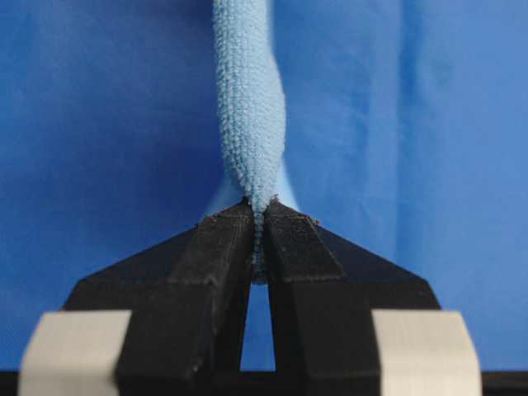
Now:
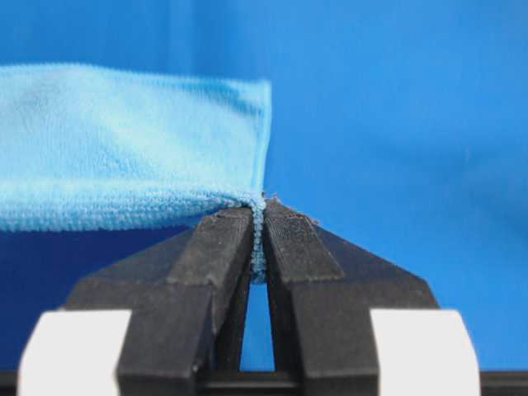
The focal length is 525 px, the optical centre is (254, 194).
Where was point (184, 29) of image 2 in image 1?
out of view
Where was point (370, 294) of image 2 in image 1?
on the gripper
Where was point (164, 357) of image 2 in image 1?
on the gripper
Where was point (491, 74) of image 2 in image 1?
out of view
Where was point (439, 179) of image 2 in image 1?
out of view
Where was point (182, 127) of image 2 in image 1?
out of view
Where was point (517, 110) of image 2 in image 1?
out of view
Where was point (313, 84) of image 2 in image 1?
out of view
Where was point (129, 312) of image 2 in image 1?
on the gripper
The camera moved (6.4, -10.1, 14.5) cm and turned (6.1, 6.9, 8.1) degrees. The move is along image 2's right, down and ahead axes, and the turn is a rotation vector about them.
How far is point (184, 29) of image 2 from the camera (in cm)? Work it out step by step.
Match in image 1: out of view, so can't triangulate
Depth ≈ 23.9 cm
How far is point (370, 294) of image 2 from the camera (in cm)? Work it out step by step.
Match in image 1: it moves with the camera, so can't triangulate
Depth ≈ 8.9 cm
